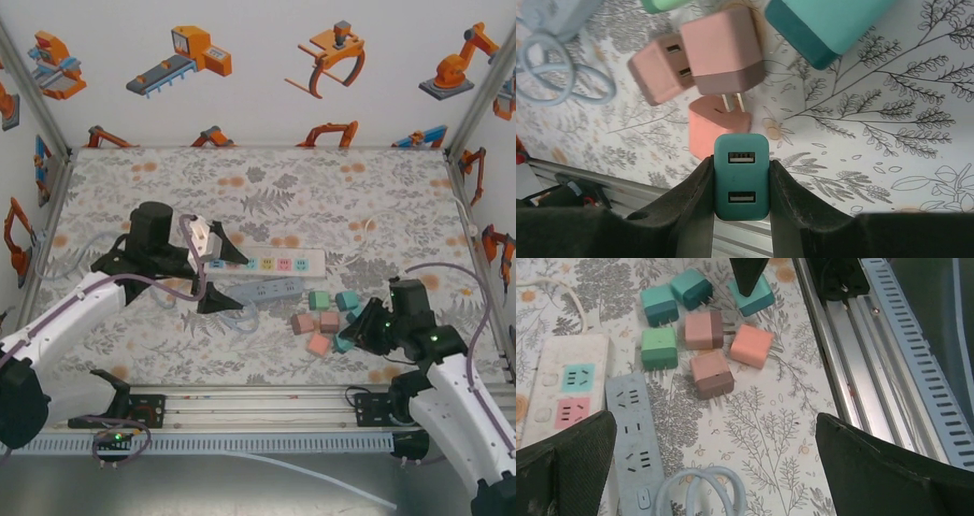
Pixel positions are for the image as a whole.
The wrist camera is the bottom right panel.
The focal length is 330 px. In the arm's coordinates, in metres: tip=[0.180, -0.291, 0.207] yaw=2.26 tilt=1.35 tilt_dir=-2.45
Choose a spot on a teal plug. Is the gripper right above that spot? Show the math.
Teal plug: at (752, 296)
Spot straight below the gripper: (725, 488)
Gap right in the picture ≈ 0.036 m
Gap up in the picture ≈ 0.215 m
Picture right, in the arm's axes = (cos(yaw), sin(yaw)) = (cos(2.26), sin(2.26)) = (-0.636, 0.772)
Picture up, in the arm's axes = (-sin(yaw), cos(yaw)) = (-0.772, -0.636)
Move = gap right · picture right + gap up · picture up = 0.036 · (-0.636, 0.772) + 0.215 · (-0.772, -0.636) = (-0.189, -0.109) m
Goal = tip + move = (0.180, -0.291) + (-0.189, -0.109) = (-0.009, -0.400) m
Length of the move = √((-0.189)² + (-0.109)²) = 0.218 m
Lined up (within 0.02 m)? 0.218 ≥ 0.02, so no
